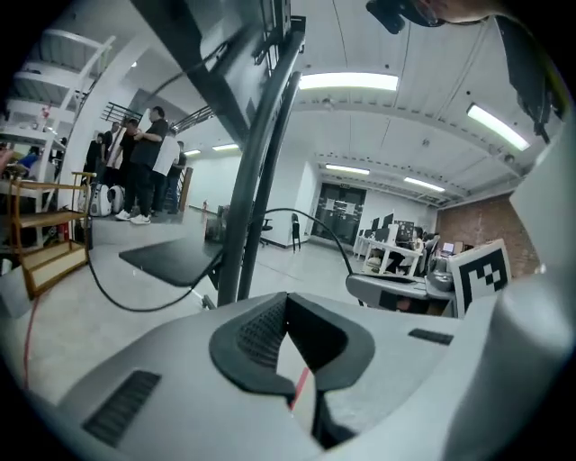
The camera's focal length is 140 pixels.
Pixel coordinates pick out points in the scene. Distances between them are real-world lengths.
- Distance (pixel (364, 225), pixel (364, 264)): 2.17 m
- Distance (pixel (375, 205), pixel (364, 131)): 2.94 m
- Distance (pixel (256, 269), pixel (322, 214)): 3.95 m
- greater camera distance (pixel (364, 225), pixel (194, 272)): pixel (364, 225)
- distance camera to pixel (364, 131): 2.17 m
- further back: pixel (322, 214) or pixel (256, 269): pixel (322, 214)
